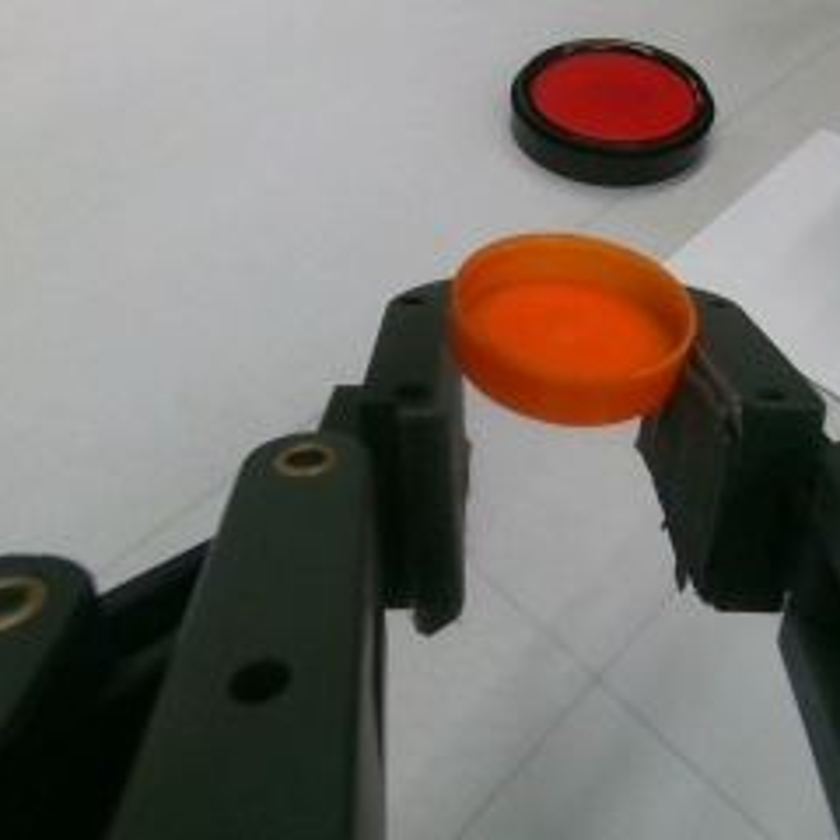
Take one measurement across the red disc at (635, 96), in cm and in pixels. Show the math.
True size ~ 5.5 cm
Edge pixels: (533, 96), (694, 96)
Size in pixels = 694 - 533 = 161 px
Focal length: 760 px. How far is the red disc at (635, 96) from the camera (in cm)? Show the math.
Distance from the camera = focal length * true size / size in pixels = 760 * 5.5 / 161 = 26.0 cm
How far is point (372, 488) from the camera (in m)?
0.073
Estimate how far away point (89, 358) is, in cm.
19.9
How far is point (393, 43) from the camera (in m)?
0.295
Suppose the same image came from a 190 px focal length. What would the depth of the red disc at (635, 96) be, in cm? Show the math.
Distance from the camera = focal length * true size / size in pixels = 190 * 5.5 / 161 = 6.5 cm
